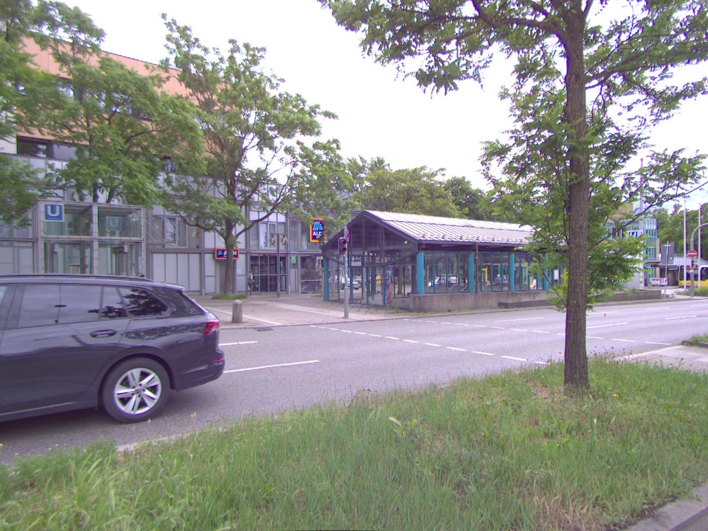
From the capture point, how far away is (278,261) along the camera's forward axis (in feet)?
90.5

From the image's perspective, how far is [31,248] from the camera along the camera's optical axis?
40.8 feet

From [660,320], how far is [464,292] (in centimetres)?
783

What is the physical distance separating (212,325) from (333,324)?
29.1 feet

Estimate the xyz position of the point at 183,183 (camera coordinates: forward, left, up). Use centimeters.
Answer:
(2376, 942, 434)

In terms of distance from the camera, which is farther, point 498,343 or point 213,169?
point 213,169

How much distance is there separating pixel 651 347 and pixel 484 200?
6165 mm

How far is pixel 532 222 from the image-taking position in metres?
5.20

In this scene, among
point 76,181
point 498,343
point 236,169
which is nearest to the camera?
point 498,343

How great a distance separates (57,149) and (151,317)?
1258 inches

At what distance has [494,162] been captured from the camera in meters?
4.50

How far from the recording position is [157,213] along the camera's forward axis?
27.5 meters

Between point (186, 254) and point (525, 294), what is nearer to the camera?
point (525, 294)

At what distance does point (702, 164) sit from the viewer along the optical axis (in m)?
4.18

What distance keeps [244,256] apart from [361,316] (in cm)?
1738

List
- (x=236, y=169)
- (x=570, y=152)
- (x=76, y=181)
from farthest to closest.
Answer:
1. (x=236, y=169)
2. (x=76, y=181)
3. (x=570, y=152)

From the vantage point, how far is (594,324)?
13.0m

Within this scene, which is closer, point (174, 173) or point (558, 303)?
point (558, 303)

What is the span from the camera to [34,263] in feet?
40.5

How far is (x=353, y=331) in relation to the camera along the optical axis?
11552 mm

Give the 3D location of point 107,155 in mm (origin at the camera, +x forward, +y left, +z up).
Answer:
(14664, 8478, 3627)

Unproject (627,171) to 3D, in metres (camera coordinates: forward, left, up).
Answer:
(4.89, -2.98, 0.99)

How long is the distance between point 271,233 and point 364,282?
8.52 m
